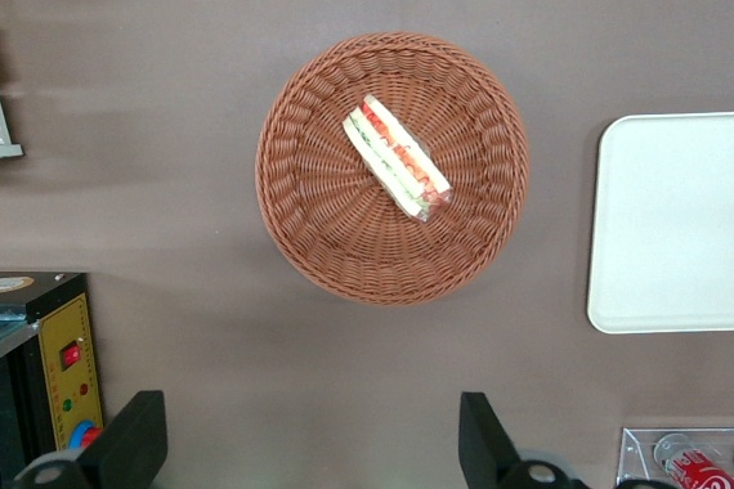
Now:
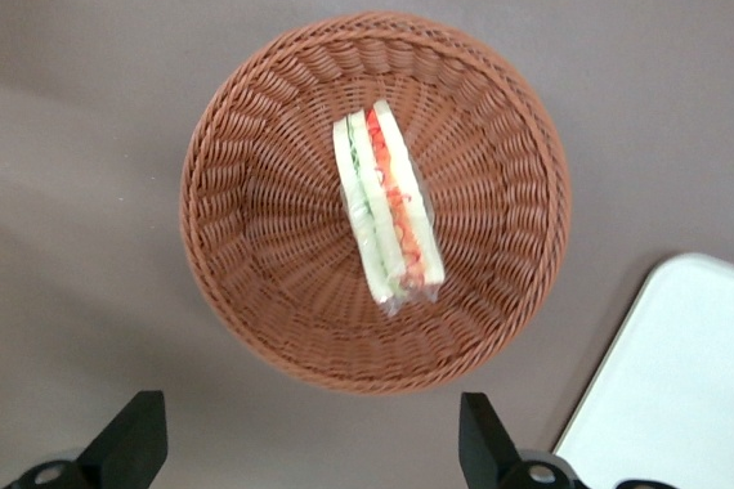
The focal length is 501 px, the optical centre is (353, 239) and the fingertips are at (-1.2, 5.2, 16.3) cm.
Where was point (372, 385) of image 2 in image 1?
[435, 289]
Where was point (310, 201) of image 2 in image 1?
[346, 181]
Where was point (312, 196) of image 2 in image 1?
[345, 177]
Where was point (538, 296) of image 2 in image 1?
[523, 184]
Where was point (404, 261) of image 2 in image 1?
[420, 185]
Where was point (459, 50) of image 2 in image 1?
[404, 43]
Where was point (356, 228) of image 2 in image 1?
[382, 178]
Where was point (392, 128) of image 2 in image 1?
[381, 109]
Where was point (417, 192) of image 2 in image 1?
[413, 141]
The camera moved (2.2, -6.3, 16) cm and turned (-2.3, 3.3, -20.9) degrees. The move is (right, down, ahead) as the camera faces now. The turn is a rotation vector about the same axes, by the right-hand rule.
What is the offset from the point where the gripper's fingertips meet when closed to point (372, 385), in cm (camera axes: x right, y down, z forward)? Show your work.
Match in image 1: (435, 289)
Lens distortion: small
Without the rotation = (435, 289) rotated by (2.3, -3.3, 20.9) degrees = (387, 289)
Shift in y = 289 - 385 = -96 px
Pixels from centre = 289 - 239 = 50 px
Depth = (focal length * move down - pixels from centre * move ahead) / shift = (501 * (-6.3) - 50 * 16) / (-96) = (-3156.3 - 800) / (-96) = -3956.3 / (-96) = 41.2 cm
Right of the camera = (x - centre x) * depth / focal length = (372 - 353) * 41.2 / 501 = 1.6 cm
Down from the camera = (y - centre y) * depth / focal length = (385 - 239) * 41.2 / 501 = 12.0 cm
Offset = (right, down, depth) - fingertips = (1.6, 12.0, 41.2) - (-1.2, 5.2, 16.3) = (2.8, 6.8, 24.9) cm
Between the fingers? no
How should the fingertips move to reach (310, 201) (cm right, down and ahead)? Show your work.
Match in image 1: (346, 181)
Lens distortion: small
Without the rotation = (346, 181) rotated by (2.3, -3.3, 20.9) degrees = (343, 157)
Shift in y = 157 - 201 = -44 px
Pixels from centre = 157 - 239 = -82 px
Depth = (focal length * move down - pixels from centre * move ahead) / shift = (501 * (-6.3) - (-82) * 16) / (-44) = (-3156.3 - (-1312)) / (-44) = -1844.3 / (-44) = 41.9 cm
Right of the camera = (x - centre x) * depth / focal length = (310 - 353) * 41.9 / 501 = -3.6 cm
Down from the camera = (y - centre y) * depth / focal length = (201 - 239) * 41.9 / 501 = -3.2 cm
Offset = (right, down, depth) - fingertips = (-3.6, -3.2, 41.9) - (-1.2, 5.2, 16.3) = (-2.4, -8.4, 25.6) cm
Between the fingers? no
